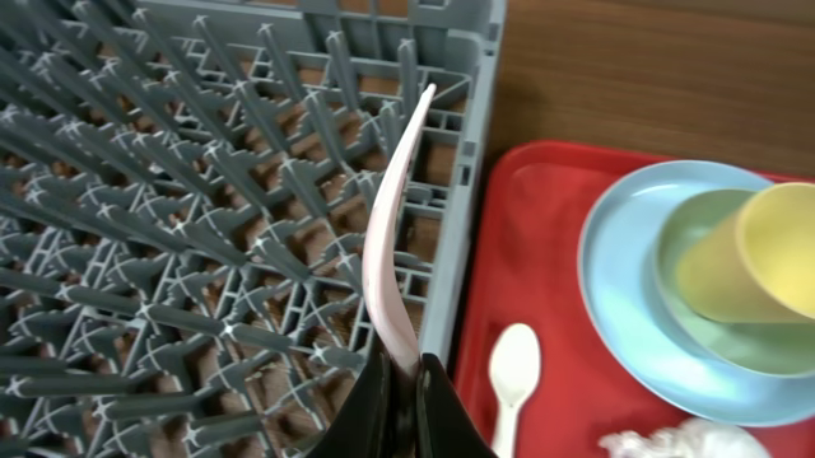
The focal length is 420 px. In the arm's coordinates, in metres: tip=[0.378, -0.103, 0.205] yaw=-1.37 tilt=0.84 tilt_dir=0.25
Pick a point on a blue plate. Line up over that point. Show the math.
Blue plate: at (729, 395)
Spot straight below the gripper: (420, 389)
Offset right in the picture ≈ 0.205 m
Offset up in the picture ≈ -0.003 m
Picture right, in the arm's axes = (cos(yaw), sin(yaw)) = (cos(-1.37), sin(-1.37)) = (0.199, -0.980)
Picture up, in the arm's axes = (-sin(yaw), cos(yaw)) = (0.980, 0.199)
Move = offset right × picture right + offset up × picture up = 0.205 × (0.199, -0.980) + (-0.003) × (0.980, 0.199) = (0.038, -0.201) m
Goal = tip + move = (0.378, -0.103) + (0.038, -0.201) = (0.416, -0.304) m
Distance to move = √(0.038² + (-0.201)²) = 0.205 m
Lined up to begin with (within 0.02 m)? 0.205 ≥ 0.02, so no
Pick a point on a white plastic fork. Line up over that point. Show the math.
White plastic fork: at (383, 298)
Spot straight below the gripper: (420, 389)
Offset right in the picture ≈ -0.005 m
Offset up in the picture ≈ 0.016 m
Picture right, in the arm's axes = (cos(yaw), sin(yaw)) = (cos(-1.37), sin(-1.37)) = (0.199, -0.980)
Picture up, in the arm's axes = (-sin(yaw), cos(yaw)) = (0.980, 0.199)
Move = offset right × picture right + offset up × picture up = -0.005 × (0.199, -0.980) + 0.016 × (0.980, 0.199) = (0.015, 0.008) m
Goal = tip + move = (0.378, -0.103) + (0.015, 0.008) = (0.393, -0.095) m
Distance to move = √(0.015² + 0.008²) = 0.017 m
Lined up to begin with (within 0.02 m)? 0.017 < 0.02, so yes
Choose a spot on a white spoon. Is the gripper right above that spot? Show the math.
White spoon: at (516, 350)
Spot straight below the gripper: (420, 389)
Offset right in the picture ≈ 0.067 m
Offset up in the picture ≈ 0.026 m
Picture right, in the arm's axes = (cos(yaw), sin(yaw)) = (cos(-1.37), sin(-1.37)) = (0.199, -0.980)
Picture up, in the arm's axes = (-sin(yaw), cos(yaw)) = (0.980, 0.199)
Move = offset right × picture right + offset up × picture up = 0.067 × (0.199, -0.980) + 0.026 × (0.980, 0.199) = (0.039, -0.060) m
Goal = tip + move = (0.378, -0.103) + (0.039, -0.060) = (0.417, -0.163) m
Distance to move = √(0.039² + (-0.060)²) = 0.072 m
Lined up (within 0.02 m)? 0.072 ≥ 0.02, so no
